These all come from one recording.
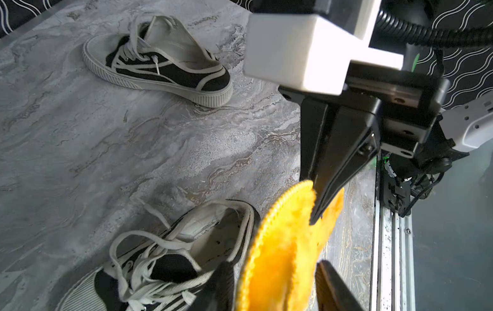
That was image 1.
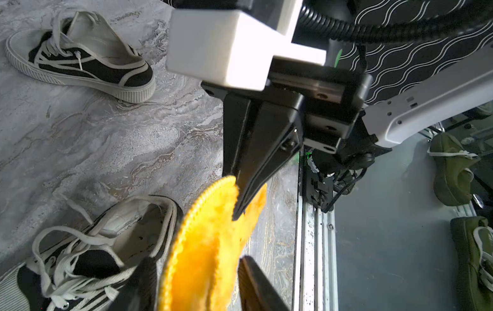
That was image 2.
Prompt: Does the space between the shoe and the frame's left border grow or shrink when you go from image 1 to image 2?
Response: Shrink.

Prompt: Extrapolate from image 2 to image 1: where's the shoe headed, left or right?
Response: Right.

